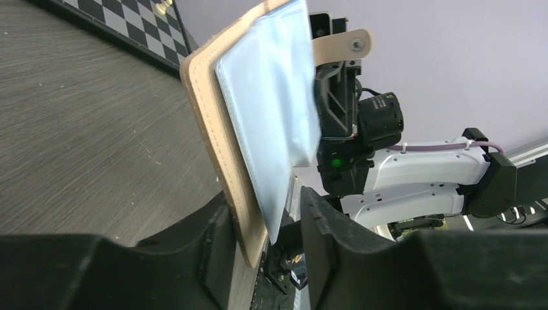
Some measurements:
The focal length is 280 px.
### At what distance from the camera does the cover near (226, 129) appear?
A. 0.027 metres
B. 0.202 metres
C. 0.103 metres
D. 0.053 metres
C

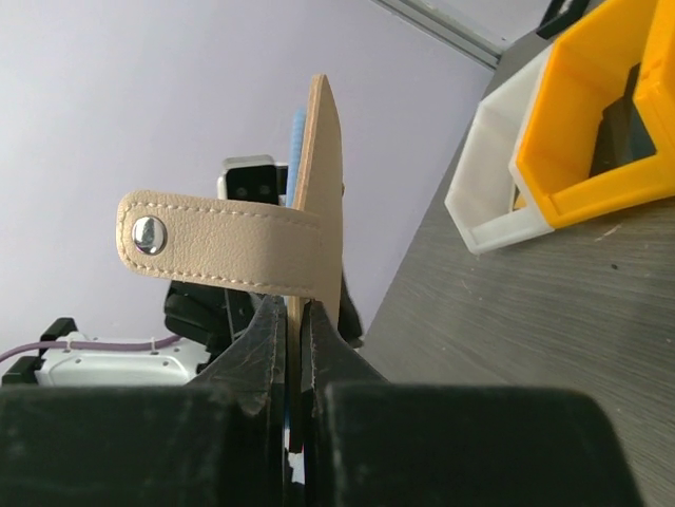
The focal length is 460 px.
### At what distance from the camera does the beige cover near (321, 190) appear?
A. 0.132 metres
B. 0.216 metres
A

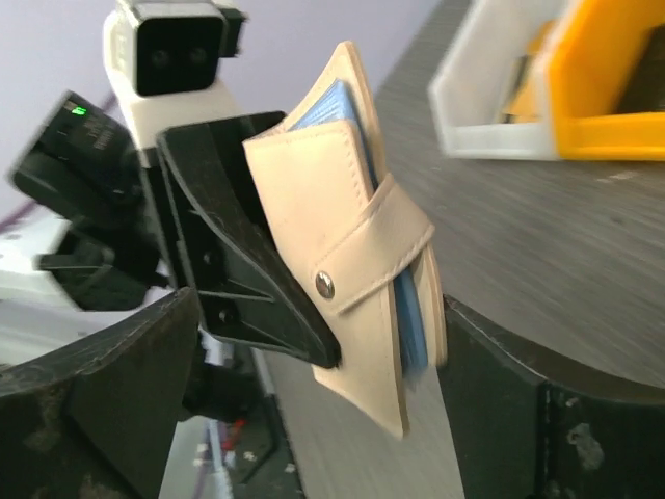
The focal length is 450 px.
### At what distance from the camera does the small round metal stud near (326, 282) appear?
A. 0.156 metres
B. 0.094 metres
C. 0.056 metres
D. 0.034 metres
A

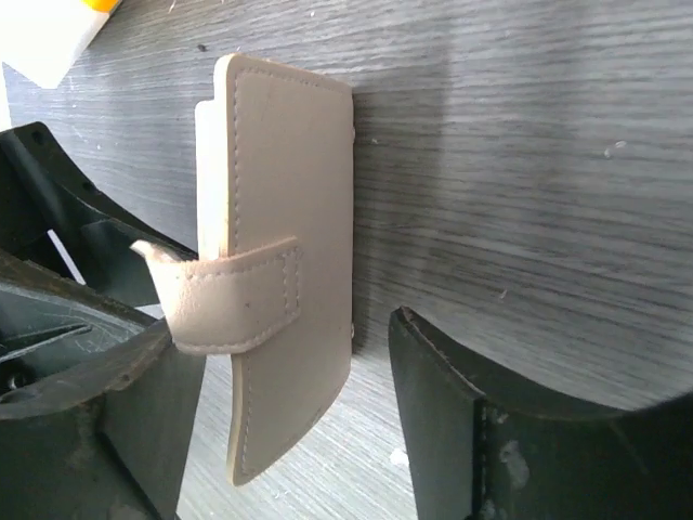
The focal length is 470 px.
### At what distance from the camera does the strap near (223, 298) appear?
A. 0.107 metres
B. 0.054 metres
A

